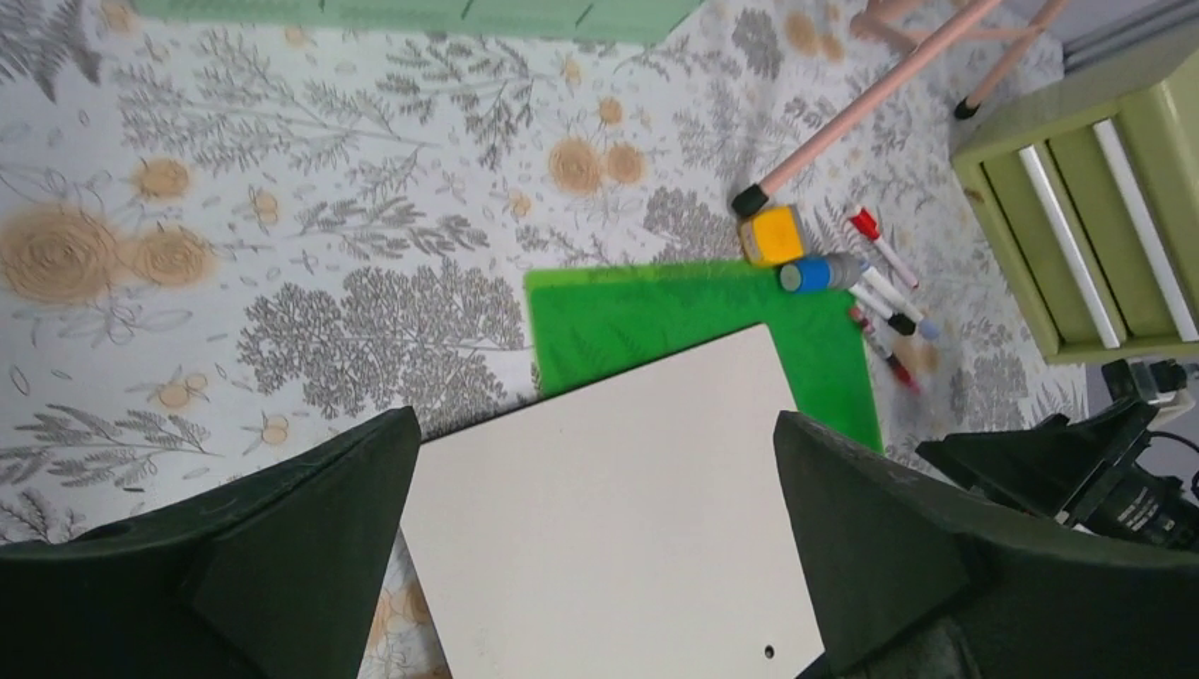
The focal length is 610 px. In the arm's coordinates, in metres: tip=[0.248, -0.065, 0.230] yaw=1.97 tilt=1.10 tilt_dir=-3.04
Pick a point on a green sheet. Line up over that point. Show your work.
Green sheet: pixel (618, 317)
Where the gripper would land: (399, 430)
Error right in the picture ≈ 0.142 m
Error up in the picture ≈ 0.078 m
Picture right, in the arm's axes = (cos(yaw), sin(yaw)) = (cos(1.97), sin(1.97)) = (-0.389, 0.921)
Picture up, in the arm's axes = (-sin(yaw), cos(yaw)) = (-0.921, -0.389)
Move = error right · picture right + error up · picture up = 0.142 · (-0.389, 0.921) + 0.078 · (-0.921, -0.389) = (-0.127, 0.100) m
Target = tip + move = (0.248, -0.065) + (-0.127, 0.100) = (0.121, 0.035) m
Length of the move = √((-0.127)² + 0.100²) = 0.162 m
Already lined up (within 0.02 m)? 0.162 ≥ 0.02, so no
